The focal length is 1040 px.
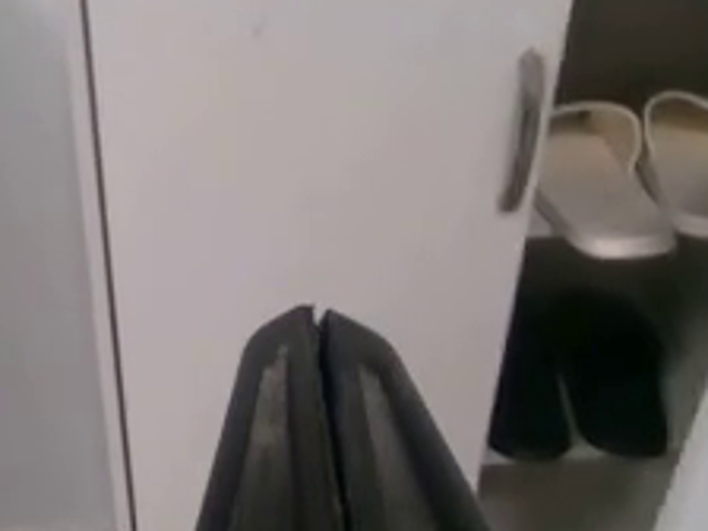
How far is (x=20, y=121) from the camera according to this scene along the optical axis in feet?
2.705

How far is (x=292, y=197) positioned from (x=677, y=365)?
46.6cm

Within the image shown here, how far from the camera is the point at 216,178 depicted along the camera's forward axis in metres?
0.567

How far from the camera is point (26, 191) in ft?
2.807

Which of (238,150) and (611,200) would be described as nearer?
(238,150)

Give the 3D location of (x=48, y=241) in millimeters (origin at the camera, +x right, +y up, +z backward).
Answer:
(-264, 21, -886)

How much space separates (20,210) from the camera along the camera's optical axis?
865 mm

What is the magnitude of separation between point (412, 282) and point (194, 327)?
0.434 feet

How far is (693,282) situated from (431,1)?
19.11 inches

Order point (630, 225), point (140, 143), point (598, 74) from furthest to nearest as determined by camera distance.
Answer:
point (598, 74), point (630, 225), point (140, 143)

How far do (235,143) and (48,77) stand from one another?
1.011 ft

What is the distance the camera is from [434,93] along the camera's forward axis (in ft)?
1.862

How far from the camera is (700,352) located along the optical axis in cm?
90.2

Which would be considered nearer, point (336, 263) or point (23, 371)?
point (336, 263)

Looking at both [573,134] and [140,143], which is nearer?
[140,143]

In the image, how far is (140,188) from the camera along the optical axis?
22.09 inches

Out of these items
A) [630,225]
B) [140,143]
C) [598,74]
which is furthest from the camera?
[598,74]

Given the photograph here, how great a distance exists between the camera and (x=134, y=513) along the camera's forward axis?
698mm

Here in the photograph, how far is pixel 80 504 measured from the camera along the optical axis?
1067mm

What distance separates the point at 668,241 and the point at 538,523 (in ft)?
1.423

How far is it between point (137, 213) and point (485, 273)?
211mm

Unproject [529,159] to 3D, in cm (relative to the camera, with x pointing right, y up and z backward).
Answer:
(9.2, 5.6, -59.4)

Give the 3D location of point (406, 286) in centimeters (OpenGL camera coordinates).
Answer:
(2.8, -1.3, -63.4)
